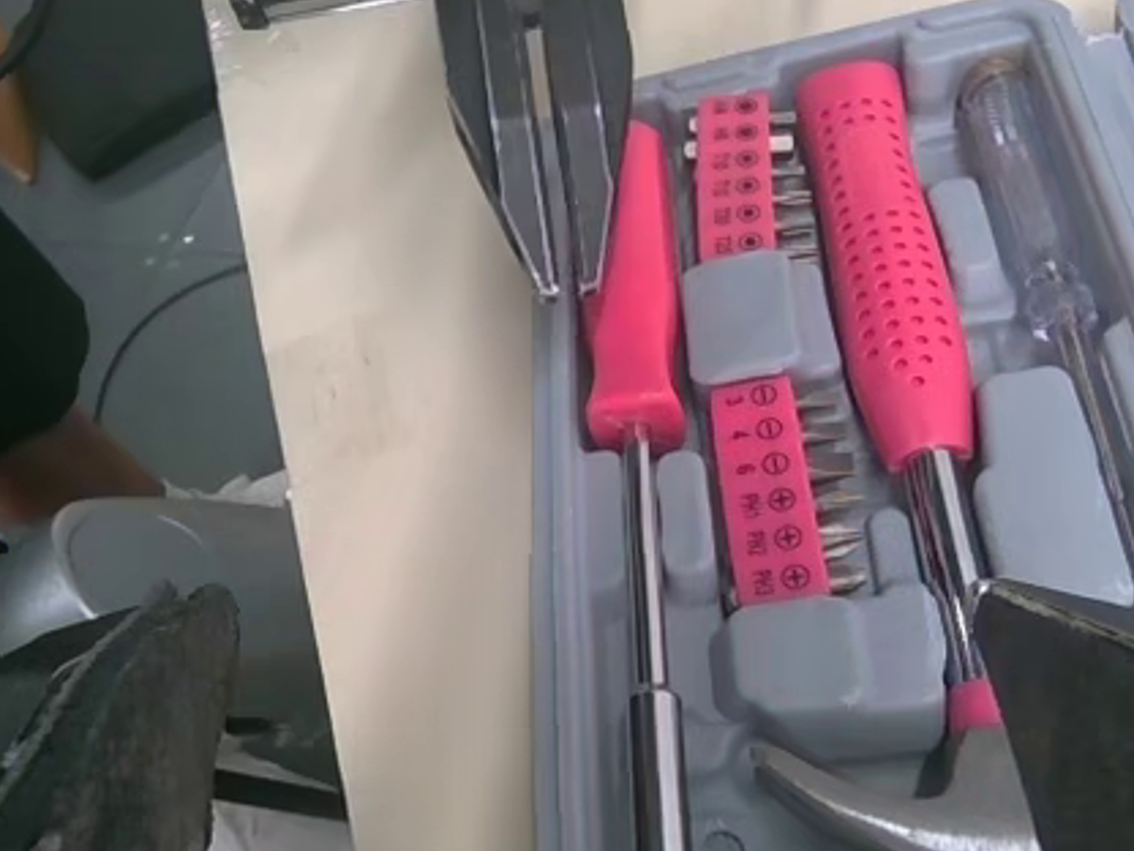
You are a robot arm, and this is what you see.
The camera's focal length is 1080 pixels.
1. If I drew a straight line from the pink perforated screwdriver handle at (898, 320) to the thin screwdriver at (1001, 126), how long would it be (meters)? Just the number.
0.059
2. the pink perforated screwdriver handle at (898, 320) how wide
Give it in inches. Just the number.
0.8
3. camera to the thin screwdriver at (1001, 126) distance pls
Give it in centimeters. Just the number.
22.1
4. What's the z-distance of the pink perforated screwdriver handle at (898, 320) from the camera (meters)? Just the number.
0.197
